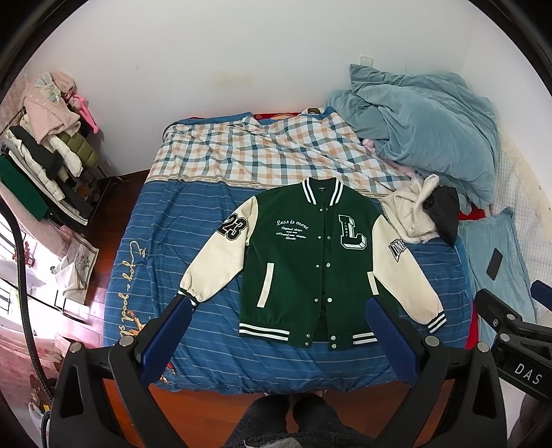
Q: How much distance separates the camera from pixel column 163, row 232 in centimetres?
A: The range from the camera to pixel column 163, row 232 is 76.4cm.
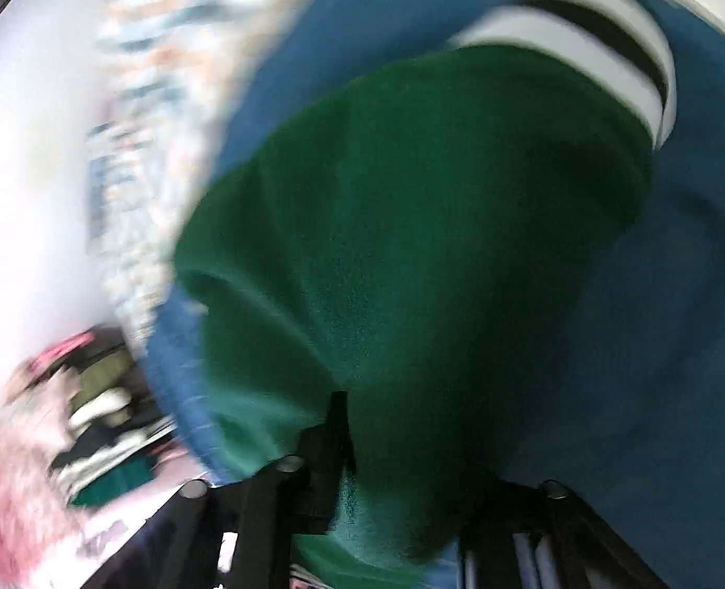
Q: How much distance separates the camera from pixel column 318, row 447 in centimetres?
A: The range from the camera to pixel column 318, row 447 is 8.2cm.
